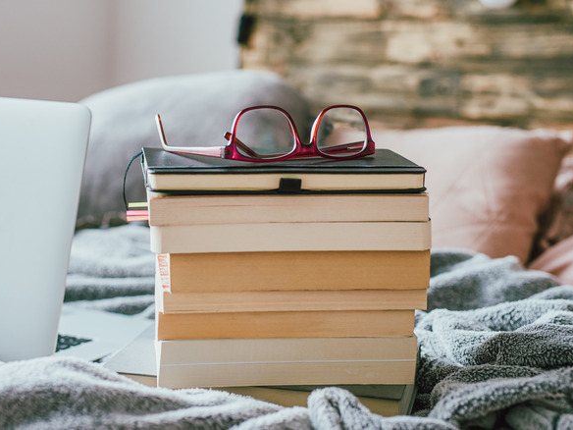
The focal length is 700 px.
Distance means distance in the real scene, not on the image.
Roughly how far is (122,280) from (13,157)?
511mm

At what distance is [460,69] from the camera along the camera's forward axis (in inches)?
77.5

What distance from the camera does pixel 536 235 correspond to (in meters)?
1.50

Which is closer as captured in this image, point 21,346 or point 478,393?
point 478,393

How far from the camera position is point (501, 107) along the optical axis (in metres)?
1.93

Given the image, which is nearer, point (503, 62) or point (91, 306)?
point (91, 306)

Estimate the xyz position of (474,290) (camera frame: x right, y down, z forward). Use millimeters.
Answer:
(298, 119, 1125)

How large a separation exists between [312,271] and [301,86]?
1.62 metres

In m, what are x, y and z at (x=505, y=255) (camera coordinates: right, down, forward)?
(0.43, 0.08, 1.40)

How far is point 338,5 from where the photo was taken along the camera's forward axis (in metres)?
2.11

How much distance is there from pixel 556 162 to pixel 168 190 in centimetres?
115

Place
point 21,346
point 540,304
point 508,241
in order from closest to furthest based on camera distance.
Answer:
point 21,346 → point 540,304 → point 508,241

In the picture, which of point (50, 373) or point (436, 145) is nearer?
point (50, 373)

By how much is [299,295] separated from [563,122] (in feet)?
4.72

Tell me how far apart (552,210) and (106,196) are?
1008mm

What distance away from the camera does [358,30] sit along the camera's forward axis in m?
2.09

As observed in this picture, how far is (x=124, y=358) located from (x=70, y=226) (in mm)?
155

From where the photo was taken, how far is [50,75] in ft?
7.93

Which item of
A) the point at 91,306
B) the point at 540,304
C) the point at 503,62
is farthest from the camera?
the point at 503,62

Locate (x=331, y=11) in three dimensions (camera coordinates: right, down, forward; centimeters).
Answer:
(13, -62, 213)

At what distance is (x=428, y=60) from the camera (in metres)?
2.01

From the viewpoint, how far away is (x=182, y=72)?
257cm

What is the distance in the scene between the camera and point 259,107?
694mm
